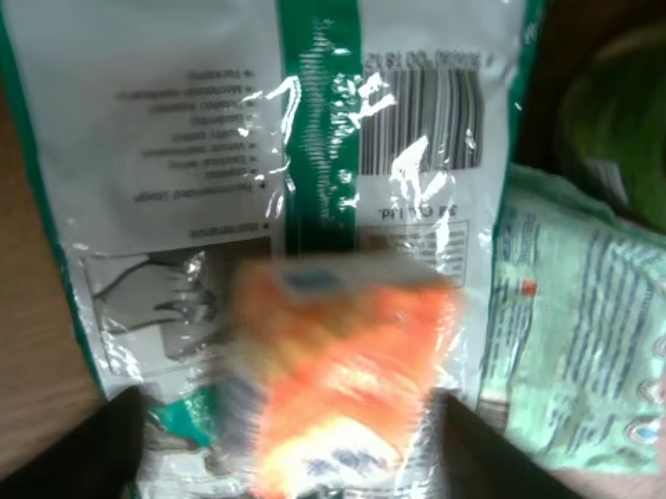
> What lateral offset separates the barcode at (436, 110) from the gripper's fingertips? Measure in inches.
1.7 right
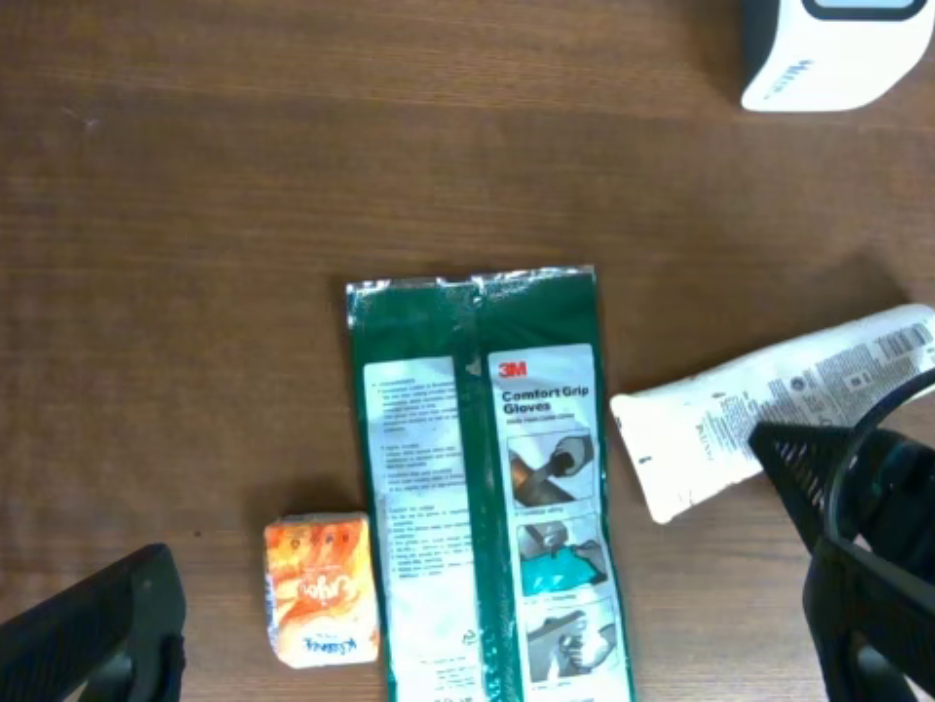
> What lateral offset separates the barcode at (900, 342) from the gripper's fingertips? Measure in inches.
9.1 right
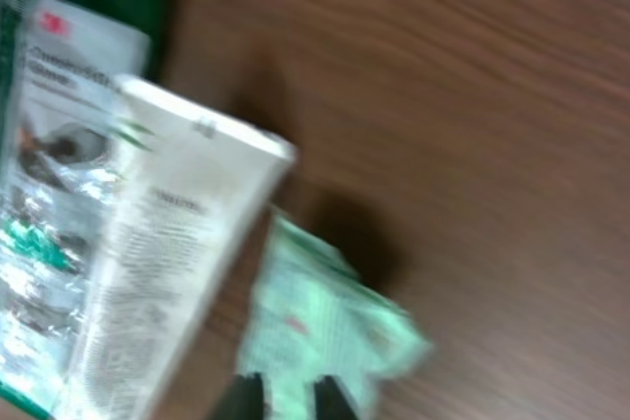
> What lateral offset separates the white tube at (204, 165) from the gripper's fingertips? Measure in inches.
1.3 left
